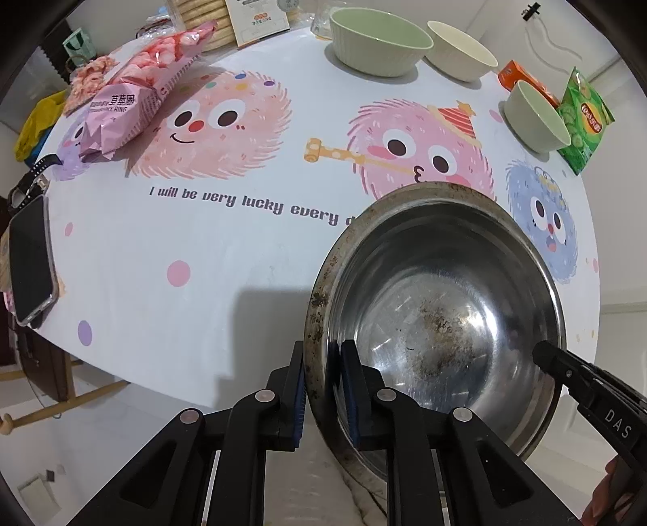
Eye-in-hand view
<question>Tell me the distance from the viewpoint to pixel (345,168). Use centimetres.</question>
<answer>I'd estimate 18.7 centimeters.</answer>
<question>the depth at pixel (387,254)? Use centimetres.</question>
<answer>Approximately 14.0 centimeters.</answer>
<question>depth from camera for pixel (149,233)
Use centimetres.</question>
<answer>Close to 16.5 centimeters.</answer>
